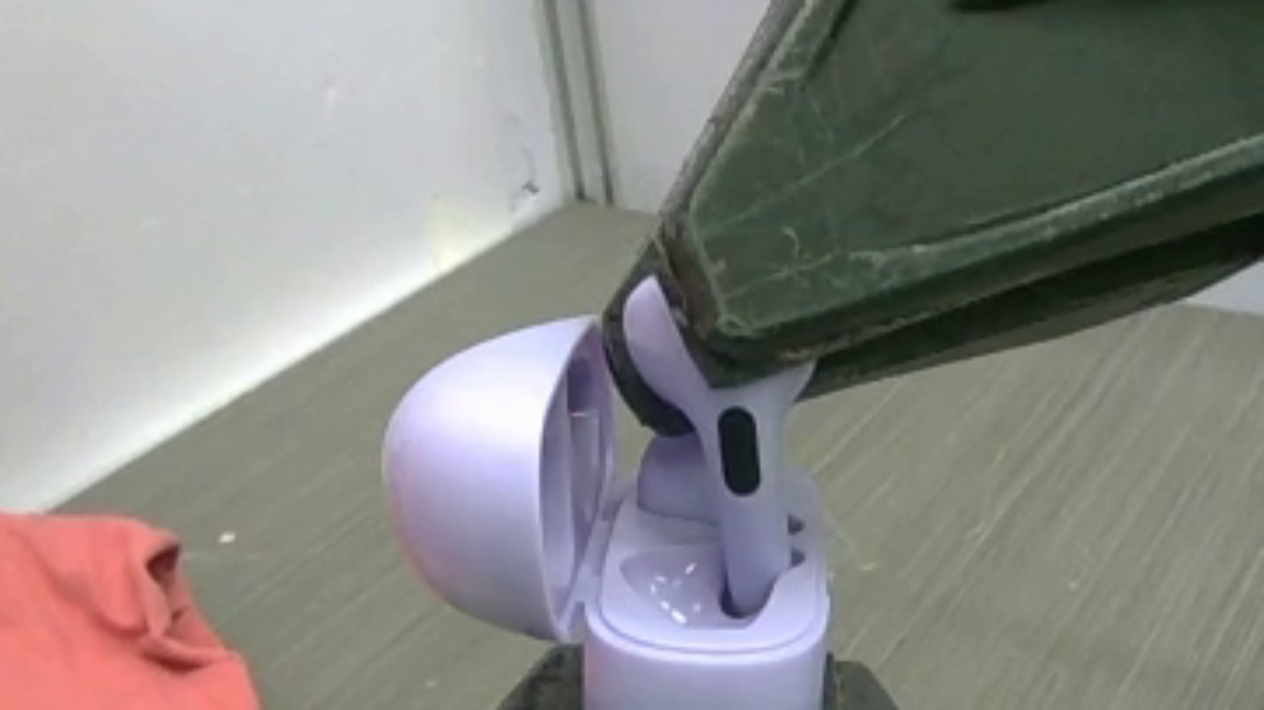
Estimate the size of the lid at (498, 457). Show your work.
Real size ≈ 2.5 cm
Edge pixels: (498, 341), (498, 624)
Size in pixels = 624 − 341 = 283 px
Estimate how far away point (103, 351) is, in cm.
71.0
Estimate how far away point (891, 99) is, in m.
0.109
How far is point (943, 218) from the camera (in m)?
0.108
